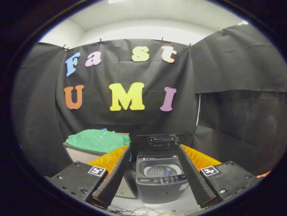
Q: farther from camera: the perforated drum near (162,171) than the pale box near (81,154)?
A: Yes.
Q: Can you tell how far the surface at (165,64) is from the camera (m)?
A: 0.922 metres.
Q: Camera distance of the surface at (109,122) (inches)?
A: 38.6 inches.
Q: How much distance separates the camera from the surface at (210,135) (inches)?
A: 28.4 inches.
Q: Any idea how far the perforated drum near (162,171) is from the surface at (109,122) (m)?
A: 0.746 metres.
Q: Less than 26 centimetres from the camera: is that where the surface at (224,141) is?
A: No.
